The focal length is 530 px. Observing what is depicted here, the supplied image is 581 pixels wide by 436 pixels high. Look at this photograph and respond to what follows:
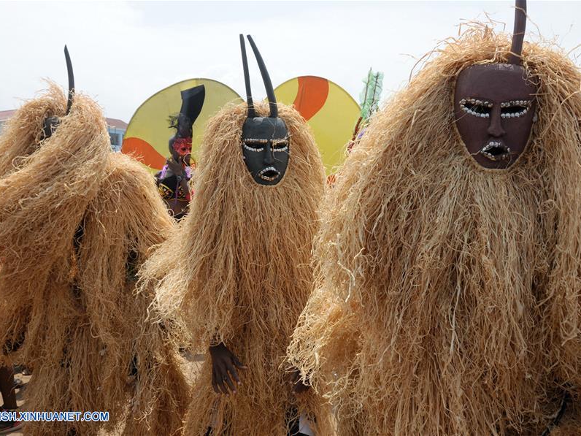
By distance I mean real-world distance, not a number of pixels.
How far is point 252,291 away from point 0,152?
175 cm

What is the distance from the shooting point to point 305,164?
247 cm

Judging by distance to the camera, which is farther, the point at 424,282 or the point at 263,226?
the point at 263,226

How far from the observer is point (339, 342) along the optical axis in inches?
74.8

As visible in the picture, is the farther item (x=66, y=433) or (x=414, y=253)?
(x=66, y=433)

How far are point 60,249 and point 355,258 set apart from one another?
1847 millimetres

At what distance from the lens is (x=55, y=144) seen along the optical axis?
274cm

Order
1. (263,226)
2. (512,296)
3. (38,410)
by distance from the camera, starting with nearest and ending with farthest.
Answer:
(512,296) < (263,226) < (38,410)

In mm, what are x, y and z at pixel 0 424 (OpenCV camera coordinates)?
(-2046, 1456, 3724)

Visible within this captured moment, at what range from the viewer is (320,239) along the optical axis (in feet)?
5.75

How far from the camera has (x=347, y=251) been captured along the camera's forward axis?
1627 mm

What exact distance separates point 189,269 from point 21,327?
1.38 meters

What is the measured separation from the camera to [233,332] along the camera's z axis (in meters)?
2.38

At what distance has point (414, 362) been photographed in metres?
1.58

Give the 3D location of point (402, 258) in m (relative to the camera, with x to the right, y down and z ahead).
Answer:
(0.34, 0.12, 1.59)

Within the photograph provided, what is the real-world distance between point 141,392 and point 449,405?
185cm

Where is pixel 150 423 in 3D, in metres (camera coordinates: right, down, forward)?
(-0.75, 1.10, 2.83)

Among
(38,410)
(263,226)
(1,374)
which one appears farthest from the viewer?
(1,374)

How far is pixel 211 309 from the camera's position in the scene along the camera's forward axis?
7.53 feet

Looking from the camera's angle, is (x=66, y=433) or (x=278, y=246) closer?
(x=278, y=246)

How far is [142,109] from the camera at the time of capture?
16.6ft

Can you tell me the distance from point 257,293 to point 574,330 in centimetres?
130

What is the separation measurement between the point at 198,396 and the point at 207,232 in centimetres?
81
